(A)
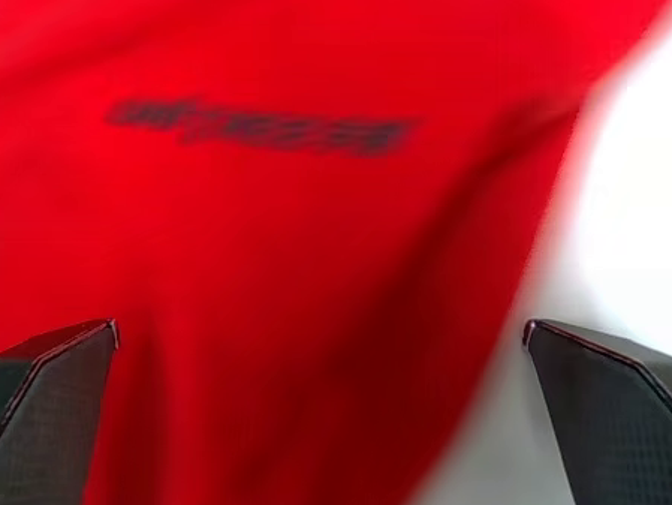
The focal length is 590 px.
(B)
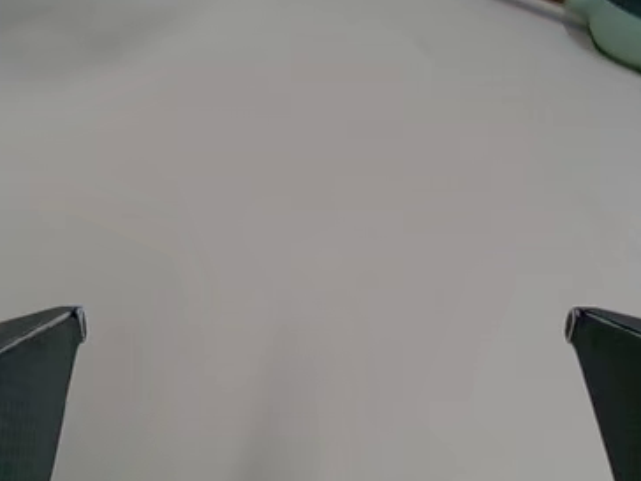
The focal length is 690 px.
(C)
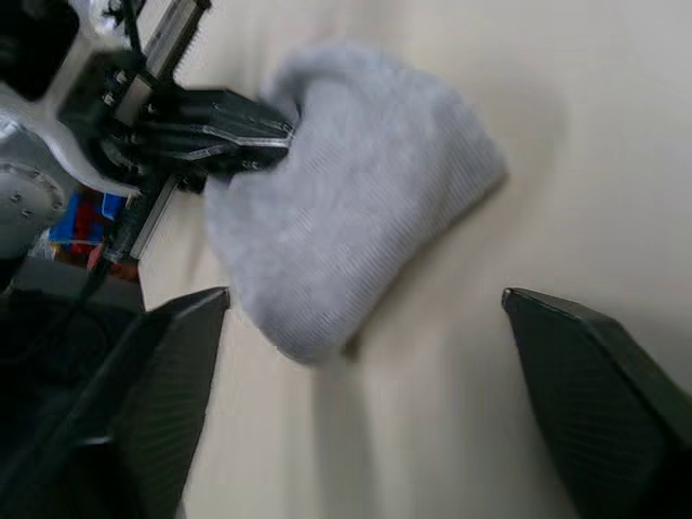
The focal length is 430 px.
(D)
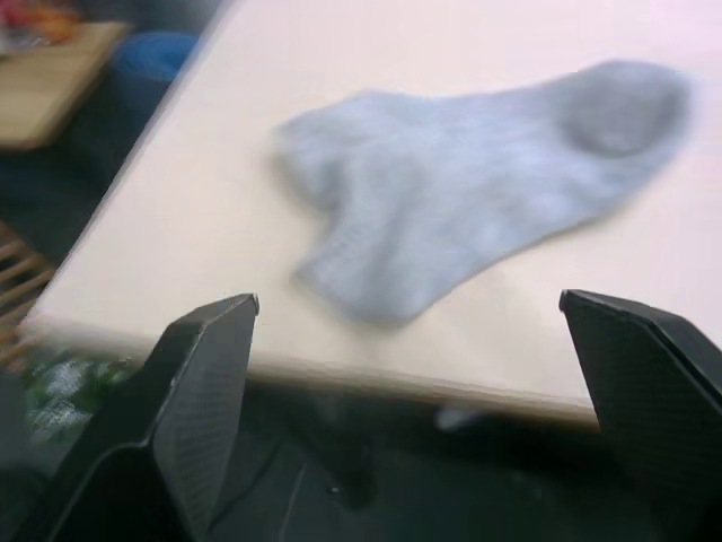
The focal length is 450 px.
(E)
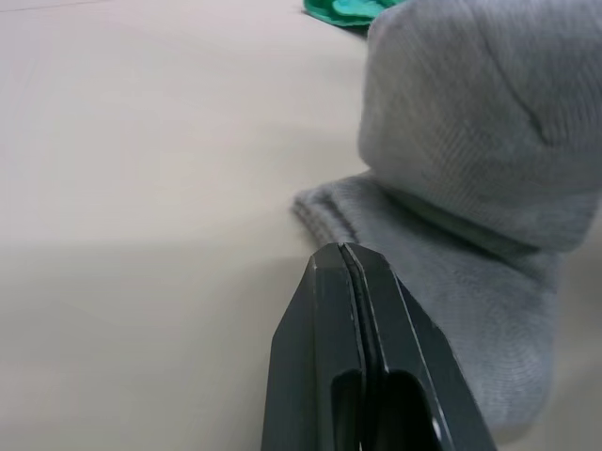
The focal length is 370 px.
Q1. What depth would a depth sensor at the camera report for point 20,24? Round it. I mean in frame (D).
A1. 82 centimetres

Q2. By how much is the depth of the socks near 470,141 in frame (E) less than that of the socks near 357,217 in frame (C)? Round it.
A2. 3 centimetres

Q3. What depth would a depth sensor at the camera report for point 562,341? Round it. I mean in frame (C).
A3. 8 centimetres

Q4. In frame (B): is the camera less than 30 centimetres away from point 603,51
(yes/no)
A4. no

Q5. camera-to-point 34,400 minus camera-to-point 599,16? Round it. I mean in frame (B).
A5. -56 centimetres

